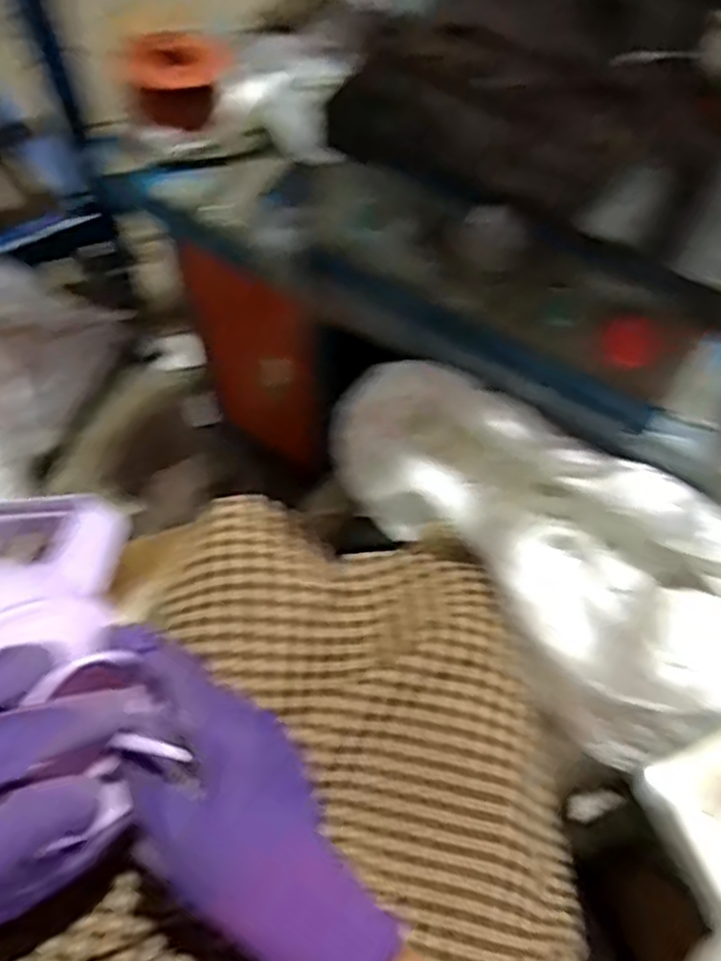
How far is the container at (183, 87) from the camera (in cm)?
73.9
